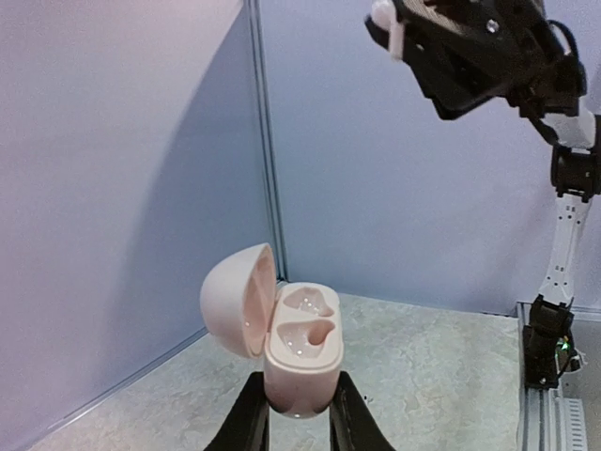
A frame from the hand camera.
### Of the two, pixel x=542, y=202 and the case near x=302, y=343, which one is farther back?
Pixel x=542, y=202.

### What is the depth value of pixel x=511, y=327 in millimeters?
Roughly 599 mm.

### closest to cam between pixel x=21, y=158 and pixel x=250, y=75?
Pixel x=21, y=158.

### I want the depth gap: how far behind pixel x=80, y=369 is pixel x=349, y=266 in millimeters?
Roughly 435 mm.

